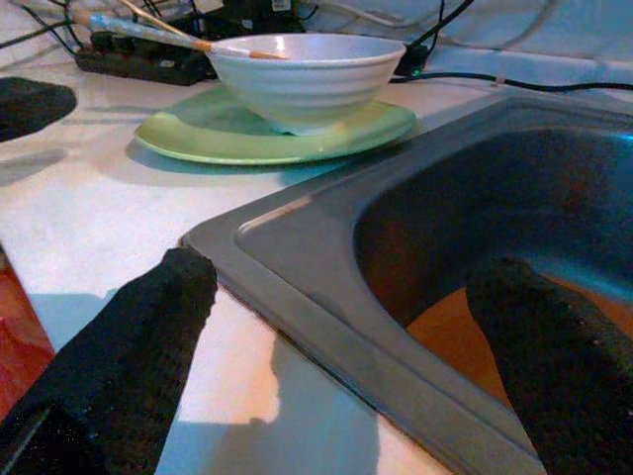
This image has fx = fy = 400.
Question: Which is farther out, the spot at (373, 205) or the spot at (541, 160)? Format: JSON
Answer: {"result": "spot at (541, 160)"}

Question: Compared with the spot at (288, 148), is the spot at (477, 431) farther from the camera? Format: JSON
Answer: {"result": false}

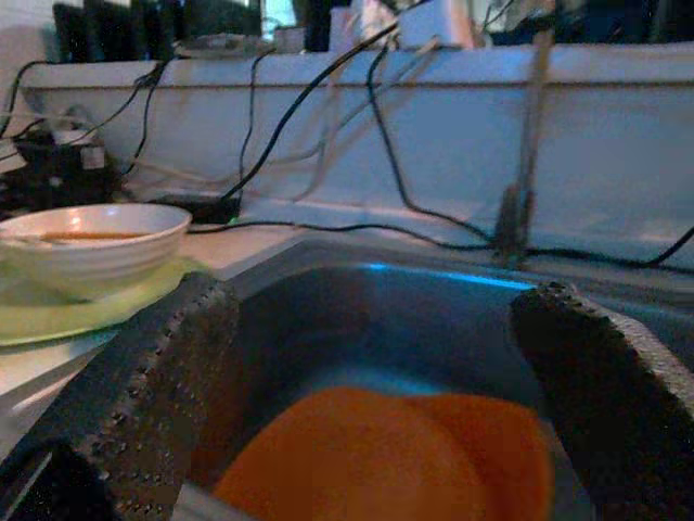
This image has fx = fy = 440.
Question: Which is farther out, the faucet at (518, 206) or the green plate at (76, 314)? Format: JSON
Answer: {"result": "faucet"}

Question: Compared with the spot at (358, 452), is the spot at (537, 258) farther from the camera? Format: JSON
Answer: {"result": true}

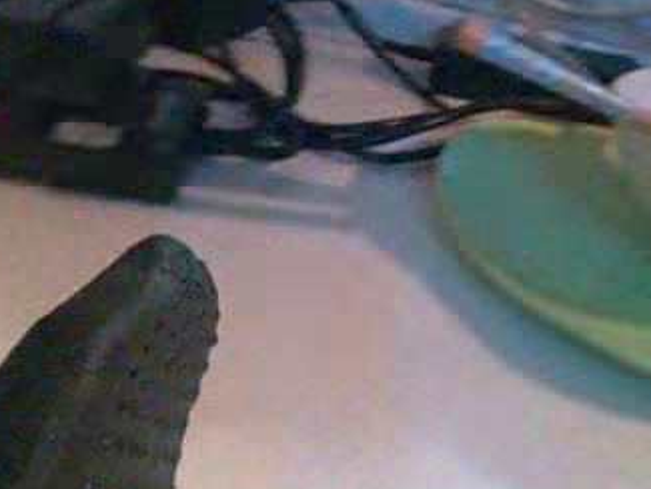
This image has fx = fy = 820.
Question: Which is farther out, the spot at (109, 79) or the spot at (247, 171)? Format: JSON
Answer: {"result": "spot at (247, 171)"}

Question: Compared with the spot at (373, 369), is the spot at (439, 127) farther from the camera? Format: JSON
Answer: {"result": true}

